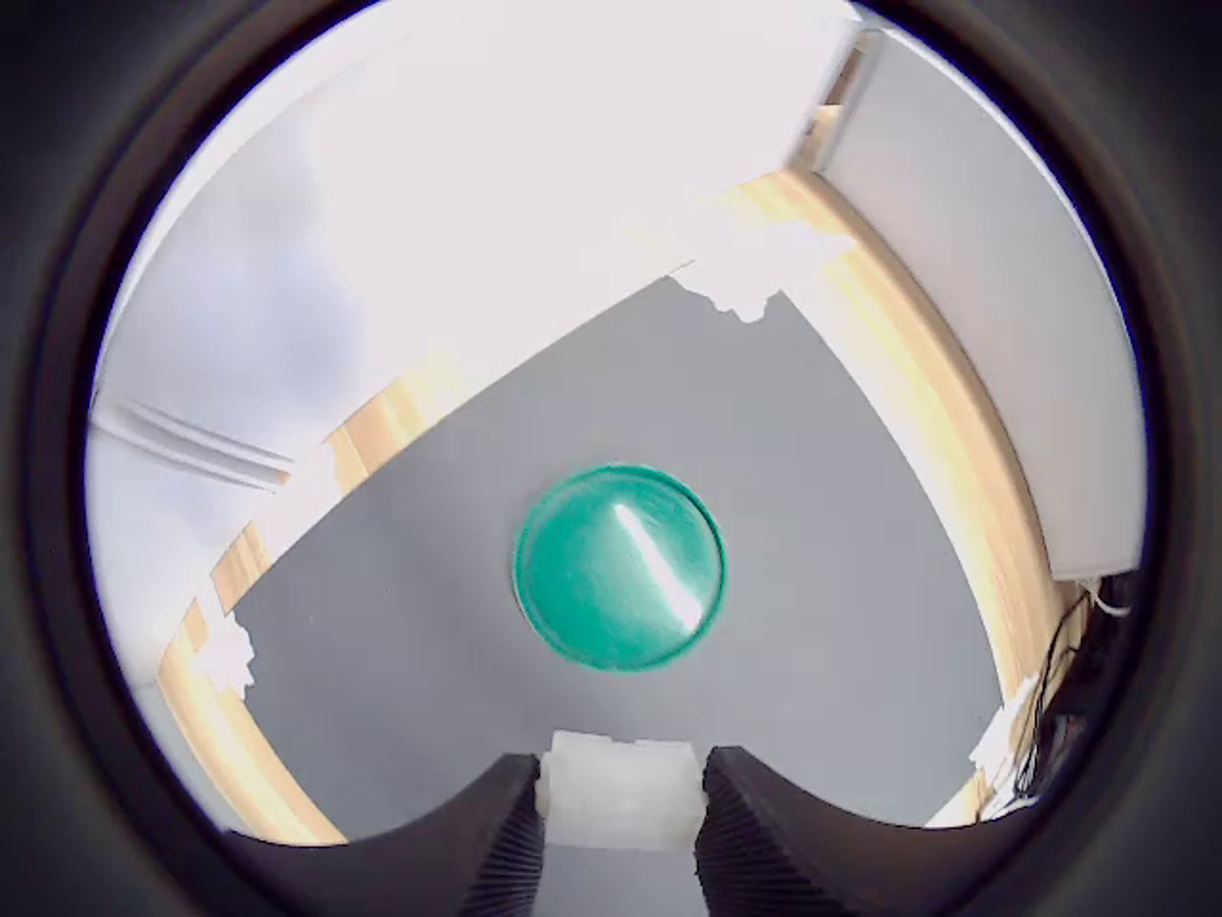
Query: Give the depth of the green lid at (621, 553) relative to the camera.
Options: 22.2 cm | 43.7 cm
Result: 22.2 cm
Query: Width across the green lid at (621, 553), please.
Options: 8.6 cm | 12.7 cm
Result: 8.6 cm
